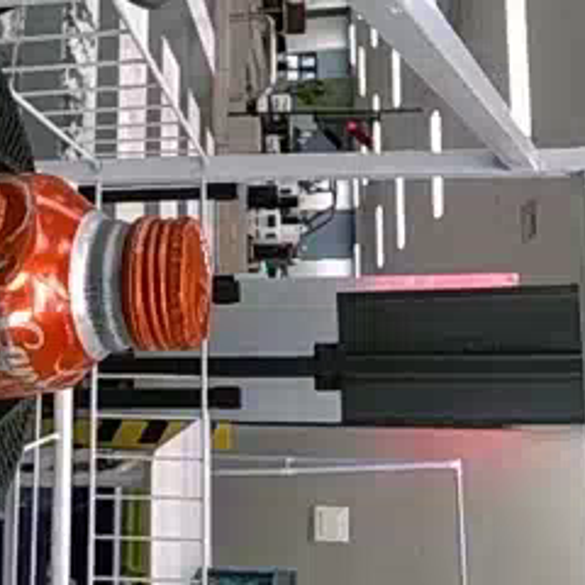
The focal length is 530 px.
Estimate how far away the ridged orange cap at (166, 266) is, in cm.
14.0
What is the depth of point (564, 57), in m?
3.063
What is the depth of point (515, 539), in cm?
178.9
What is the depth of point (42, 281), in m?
0.127
